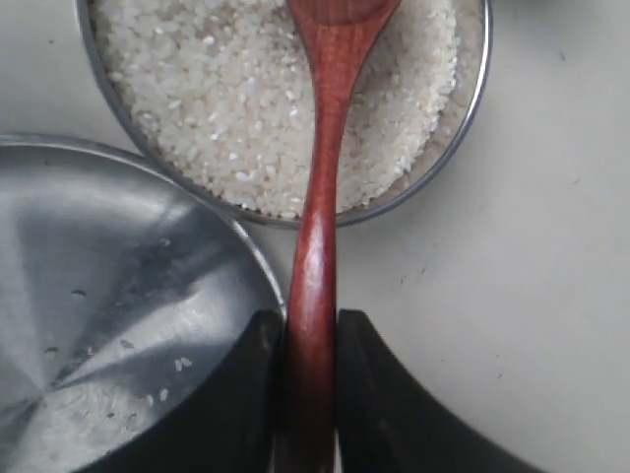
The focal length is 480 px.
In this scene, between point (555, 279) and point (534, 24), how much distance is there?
0.145m

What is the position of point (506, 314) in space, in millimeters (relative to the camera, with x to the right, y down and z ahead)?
(110, 56, 278)

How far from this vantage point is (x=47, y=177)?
0.184 metres

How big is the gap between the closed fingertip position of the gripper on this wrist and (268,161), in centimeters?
6.3

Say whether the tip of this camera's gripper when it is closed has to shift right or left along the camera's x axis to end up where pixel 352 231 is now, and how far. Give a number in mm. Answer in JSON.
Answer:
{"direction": "right", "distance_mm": 20}

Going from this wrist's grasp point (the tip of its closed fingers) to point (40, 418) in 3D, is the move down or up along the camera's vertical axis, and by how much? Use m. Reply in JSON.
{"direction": "down", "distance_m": 0.049}

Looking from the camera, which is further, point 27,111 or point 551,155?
point 551,155

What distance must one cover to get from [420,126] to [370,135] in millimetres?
22

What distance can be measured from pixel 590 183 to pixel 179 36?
0.254 metres

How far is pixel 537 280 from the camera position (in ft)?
0.932

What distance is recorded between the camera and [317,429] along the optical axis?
97mm

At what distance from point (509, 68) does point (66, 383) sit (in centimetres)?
26.1

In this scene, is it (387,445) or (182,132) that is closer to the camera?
(387,445)

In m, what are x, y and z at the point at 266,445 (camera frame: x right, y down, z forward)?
(-0.008, 0.040, 0.085)

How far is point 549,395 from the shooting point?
0.967 feet

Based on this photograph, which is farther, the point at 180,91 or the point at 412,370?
the point at 412,370

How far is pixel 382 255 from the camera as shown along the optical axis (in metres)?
0.246

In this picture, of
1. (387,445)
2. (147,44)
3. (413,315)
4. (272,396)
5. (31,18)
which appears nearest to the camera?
(387,445)

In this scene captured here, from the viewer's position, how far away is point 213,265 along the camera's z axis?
8.24 inches

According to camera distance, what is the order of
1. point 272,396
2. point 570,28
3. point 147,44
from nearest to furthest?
1. point 272,396
2. point 147,44
3. point 570,28

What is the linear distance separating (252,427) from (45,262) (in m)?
0.155

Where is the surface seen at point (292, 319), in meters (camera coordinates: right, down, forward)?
(-0.004, 0.022, 0.104)

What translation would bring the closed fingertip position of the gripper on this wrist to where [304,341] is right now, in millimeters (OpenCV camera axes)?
(-1, -6, -18)

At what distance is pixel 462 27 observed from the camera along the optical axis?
185 millimetres

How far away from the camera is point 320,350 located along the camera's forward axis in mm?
101

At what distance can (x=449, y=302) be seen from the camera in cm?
26.3

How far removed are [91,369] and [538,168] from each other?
0.817 feet
